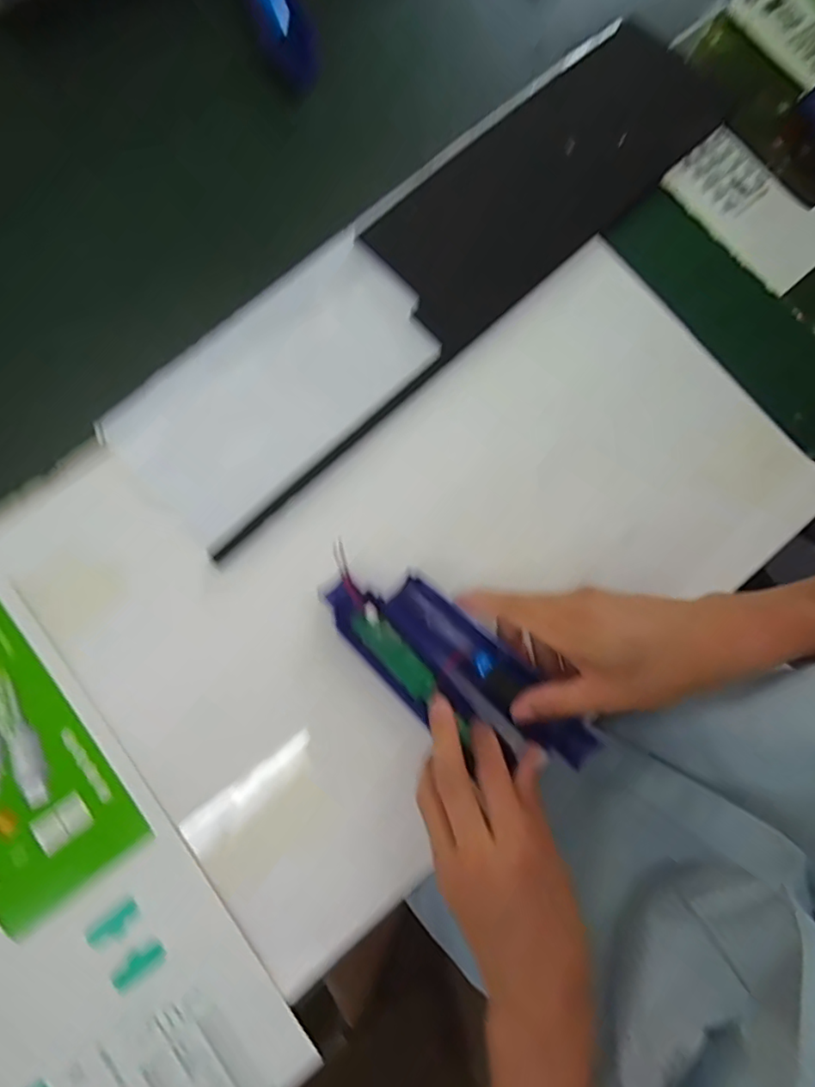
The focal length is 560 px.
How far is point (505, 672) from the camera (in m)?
0.378
